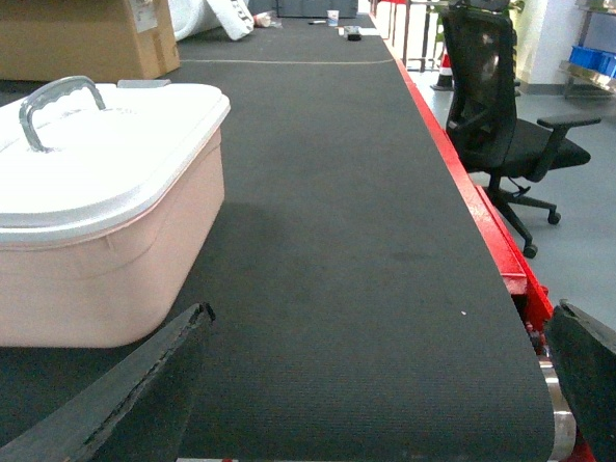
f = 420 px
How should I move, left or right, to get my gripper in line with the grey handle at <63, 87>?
For the grey handle at <63, 87>, it's left.
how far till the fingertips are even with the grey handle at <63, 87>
Around 31.3 centimetres to go.
